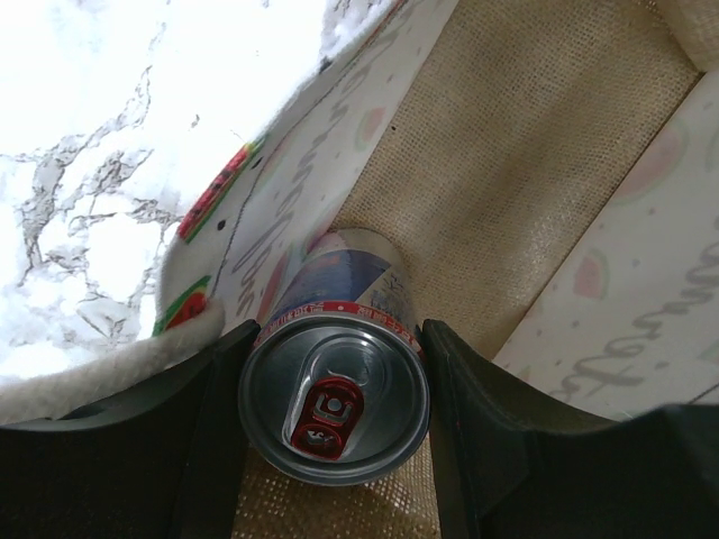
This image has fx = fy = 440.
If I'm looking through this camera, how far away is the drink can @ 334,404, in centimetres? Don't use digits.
Twelve centimetres
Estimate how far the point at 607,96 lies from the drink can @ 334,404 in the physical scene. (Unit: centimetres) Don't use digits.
Twenty centimetres
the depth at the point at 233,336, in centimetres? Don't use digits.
Twelve centimetres
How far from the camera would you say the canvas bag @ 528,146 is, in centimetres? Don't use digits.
Twenty-two centimetres
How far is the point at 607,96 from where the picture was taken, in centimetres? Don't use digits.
Twenty-one centimetres
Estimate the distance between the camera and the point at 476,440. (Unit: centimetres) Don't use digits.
Eight centimetres
